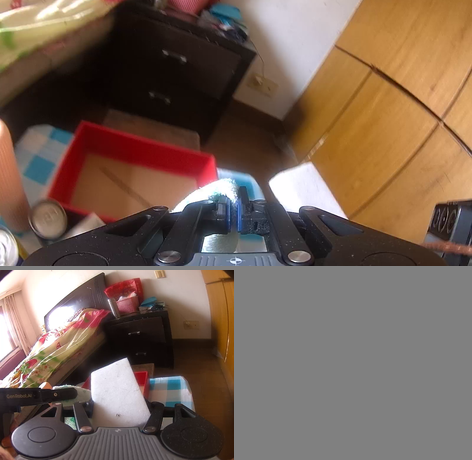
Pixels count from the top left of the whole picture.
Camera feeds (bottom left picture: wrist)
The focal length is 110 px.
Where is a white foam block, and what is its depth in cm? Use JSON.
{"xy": [117, 394], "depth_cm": 10.7}
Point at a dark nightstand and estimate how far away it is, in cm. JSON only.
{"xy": [146, 335], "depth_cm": 75.4}
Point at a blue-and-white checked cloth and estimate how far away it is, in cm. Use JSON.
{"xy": [169, 388], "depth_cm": 38.2}
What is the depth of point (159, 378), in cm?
44.7
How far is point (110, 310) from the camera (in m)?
0.971
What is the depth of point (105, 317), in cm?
85.7
